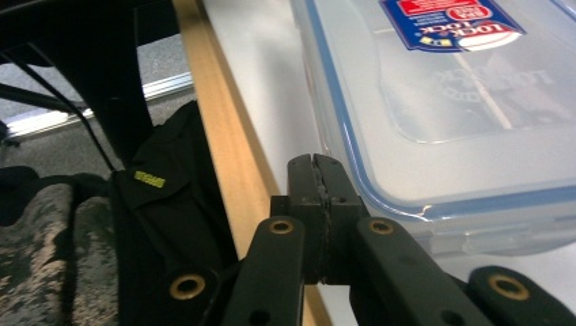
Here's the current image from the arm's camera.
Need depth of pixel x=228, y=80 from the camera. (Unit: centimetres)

24.8 cm, roughly.

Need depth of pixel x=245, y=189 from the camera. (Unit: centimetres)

19.7 cm, roughly.

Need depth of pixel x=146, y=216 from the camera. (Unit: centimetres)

25.1 cm, roughly.

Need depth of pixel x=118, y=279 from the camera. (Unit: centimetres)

19.9 cm, roughly.

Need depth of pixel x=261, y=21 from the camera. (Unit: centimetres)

27.3 cm, roughly.

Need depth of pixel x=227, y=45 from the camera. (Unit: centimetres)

25.8 cm, roughly.

